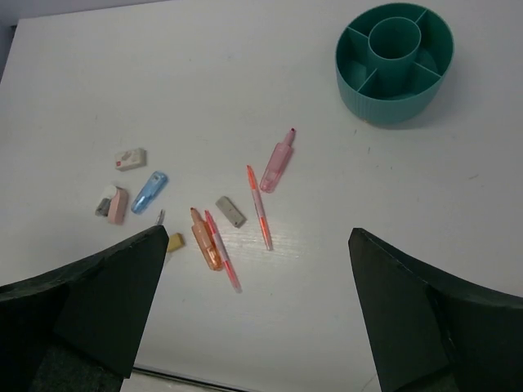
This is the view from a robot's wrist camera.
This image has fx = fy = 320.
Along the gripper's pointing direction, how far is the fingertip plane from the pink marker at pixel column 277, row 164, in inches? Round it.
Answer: Approx. 11 inches
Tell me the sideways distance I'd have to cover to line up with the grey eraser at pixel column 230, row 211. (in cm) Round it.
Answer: Left: 6 centimetres
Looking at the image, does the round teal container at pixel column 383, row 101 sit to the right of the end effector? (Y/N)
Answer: Y
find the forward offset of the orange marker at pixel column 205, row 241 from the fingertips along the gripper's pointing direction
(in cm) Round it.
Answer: Approx. 19 centimetres
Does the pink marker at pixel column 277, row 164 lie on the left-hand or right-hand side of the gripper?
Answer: Right
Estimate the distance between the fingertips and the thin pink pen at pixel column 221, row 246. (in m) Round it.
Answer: Approx. 0.38 metres
